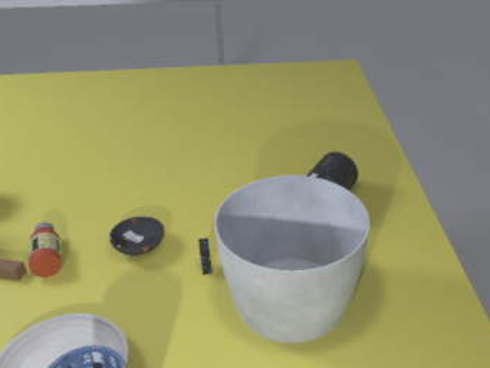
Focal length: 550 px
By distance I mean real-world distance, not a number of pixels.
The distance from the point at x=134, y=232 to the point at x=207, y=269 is 15.6 cm.
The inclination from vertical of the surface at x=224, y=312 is 90°.
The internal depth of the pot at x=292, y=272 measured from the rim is 14.1 cm.
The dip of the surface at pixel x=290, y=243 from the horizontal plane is 79°.
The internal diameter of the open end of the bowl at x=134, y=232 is 7.9 cm.
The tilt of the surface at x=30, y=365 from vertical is 89°.
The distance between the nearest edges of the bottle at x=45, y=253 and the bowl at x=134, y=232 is 7.3 cm.
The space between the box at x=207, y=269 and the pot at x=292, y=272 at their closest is 4.0 cm.
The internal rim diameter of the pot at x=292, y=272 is 19.1 cm.
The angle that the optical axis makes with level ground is 35°.
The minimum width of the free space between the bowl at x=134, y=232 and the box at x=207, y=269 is 7.1 cm.
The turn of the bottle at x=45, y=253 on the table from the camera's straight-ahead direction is 14°.
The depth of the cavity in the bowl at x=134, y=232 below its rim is 2.3 cm.
